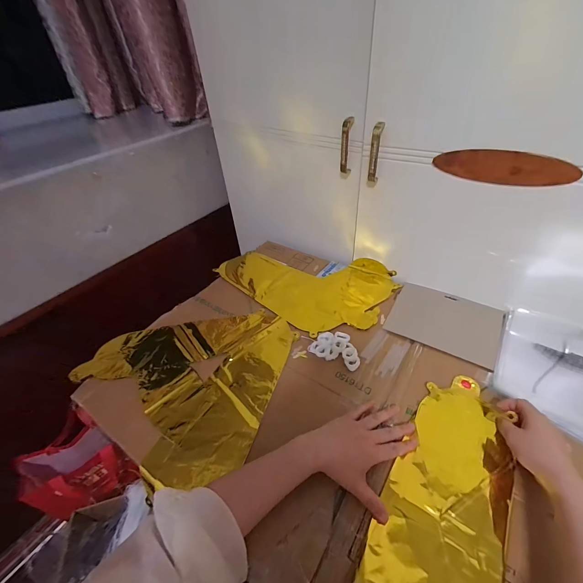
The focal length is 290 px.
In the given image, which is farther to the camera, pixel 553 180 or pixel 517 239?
pixel 517 239

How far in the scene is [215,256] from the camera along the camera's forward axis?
1098 millimetres

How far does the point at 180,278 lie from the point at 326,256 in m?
0.511

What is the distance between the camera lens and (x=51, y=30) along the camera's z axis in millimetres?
1171

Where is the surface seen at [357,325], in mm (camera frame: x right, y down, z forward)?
(133, 69, 587)

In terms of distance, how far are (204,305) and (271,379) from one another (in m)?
0.256

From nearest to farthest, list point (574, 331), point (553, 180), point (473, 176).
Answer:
1. point (553, 180)
2. point (473, 176)
3. point (574, 331)

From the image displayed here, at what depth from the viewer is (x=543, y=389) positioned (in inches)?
24.28

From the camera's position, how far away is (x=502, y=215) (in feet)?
1.882

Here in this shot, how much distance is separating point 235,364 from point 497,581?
431mm

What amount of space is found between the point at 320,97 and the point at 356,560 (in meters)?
0.910

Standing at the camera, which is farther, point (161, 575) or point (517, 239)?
point (517, 239)

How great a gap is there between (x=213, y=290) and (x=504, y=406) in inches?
23.50

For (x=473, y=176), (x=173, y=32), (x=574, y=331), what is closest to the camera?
(x=473, y=176)

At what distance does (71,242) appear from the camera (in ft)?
2.755

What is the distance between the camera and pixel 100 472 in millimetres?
869

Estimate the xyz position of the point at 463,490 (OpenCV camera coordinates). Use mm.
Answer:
(220, 254, 375)

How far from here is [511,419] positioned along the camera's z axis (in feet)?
1.383

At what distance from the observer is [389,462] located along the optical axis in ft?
1.345

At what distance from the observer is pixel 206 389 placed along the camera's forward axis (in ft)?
1.654

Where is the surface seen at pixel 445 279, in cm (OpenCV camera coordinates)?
(34.5, -2.6, 65.4)

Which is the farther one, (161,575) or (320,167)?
(320,167)

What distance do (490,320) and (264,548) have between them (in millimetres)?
568
